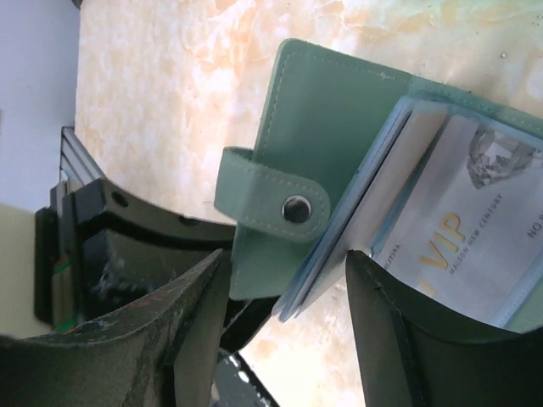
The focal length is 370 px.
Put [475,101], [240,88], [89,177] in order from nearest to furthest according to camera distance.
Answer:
[475,101], [240,88], [89,177]

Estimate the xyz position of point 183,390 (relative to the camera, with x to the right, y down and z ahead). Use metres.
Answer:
(-0.021, 0.045, 0.089)

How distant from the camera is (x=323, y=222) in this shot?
128mm

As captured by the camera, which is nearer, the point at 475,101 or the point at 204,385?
the point at 204,385

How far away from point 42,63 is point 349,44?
1.704 feet

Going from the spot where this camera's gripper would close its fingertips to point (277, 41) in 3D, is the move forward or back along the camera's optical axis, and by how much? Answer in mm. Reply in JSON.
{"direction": "forward", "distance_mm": 77}

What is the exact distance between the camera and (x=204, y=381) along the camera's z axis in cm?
10.9

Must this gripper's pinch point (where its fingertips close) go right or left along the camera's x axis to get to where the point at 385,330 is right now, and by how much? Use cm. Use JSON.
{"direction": "right", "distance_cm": 2.0}

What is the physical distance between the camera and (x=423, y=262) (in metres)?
0.163

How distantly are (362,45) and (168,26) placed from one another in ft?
0.694

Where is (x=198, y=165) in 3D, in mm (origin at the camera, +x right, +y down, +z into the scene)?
(-59, -31, 307)

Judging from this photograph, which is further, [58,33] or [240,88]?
[58,33]

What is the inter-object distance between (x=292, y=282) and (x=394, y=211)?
5.9 cm

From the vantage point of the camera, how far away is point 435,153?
0.504ft

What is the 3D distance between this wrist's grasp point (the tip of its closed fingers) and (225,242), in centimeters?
3.5

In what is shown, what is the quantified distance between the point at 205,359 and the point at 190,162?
228mm

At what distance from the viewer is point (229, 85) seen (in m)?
0.266

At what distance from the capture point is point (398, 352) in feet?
0.250

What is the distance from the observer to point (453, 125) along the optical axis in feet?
0.484

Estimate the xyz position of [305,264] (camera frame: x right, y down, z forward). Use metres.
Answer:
(0.013, 0.024, 0.145)

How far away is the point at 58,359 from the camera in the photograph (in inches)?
1.80

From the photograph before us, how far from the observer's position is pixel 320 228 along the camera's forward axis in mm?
129

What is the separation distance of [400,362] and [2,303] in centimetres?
11.2

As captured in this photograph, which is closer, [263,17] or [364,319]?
[364,319]

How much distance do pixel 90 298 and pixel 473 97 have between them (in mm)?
158

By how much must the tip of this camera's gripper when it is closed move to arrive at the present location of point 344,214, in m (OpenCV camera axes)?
(0.020, -0.018, -0.015)

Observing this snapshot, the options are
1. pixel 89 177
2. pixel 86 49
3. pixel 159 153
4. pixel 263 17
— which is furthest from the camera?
pixel 89 177
